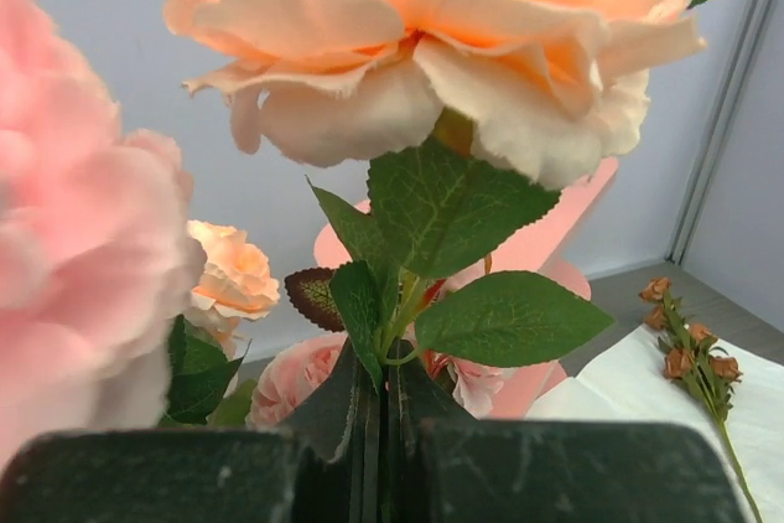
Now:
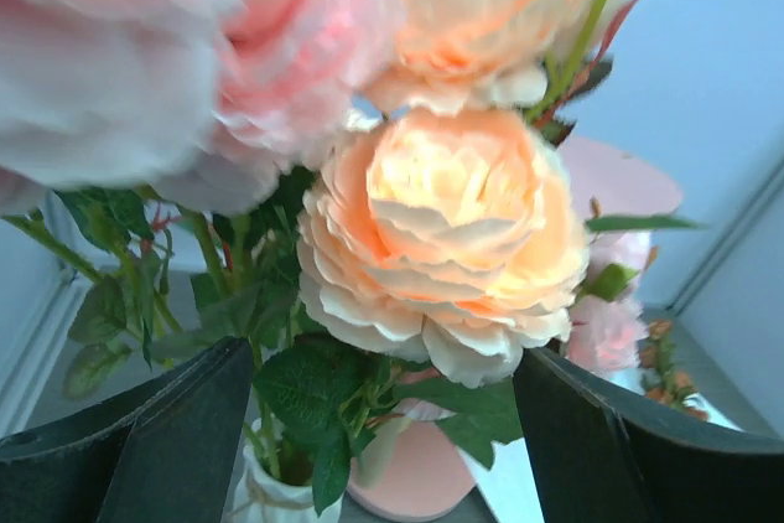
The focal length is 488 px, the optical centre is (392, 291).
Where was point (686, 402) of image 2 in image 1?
[710, 353]
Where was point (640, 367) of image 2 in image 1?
[654, 331]
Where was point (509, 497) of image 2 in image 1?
hidden
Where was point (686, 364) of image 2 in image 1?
[699, 313]
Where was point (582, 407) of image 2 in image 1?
on the gripper
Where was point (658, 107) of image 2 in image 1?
hidden
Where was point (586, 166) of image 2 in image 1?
hidden
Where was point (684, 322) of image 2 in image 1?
[687, 268]
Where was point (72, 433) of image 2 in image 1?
on the gripper
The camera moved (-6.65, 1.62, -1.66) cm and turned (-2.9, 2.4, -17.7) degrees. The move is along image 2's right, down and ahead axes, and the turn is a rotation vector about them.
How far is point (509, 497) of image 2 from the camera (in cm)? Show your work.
In image 1: hidden, so can't triangulate
Depth by eye ≈ 56.6 cm
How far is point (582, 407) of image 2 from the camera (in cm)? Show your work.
In image 1: it moves with the camera, so can't triangulate
Depth by eye ≈ 9.8 cm
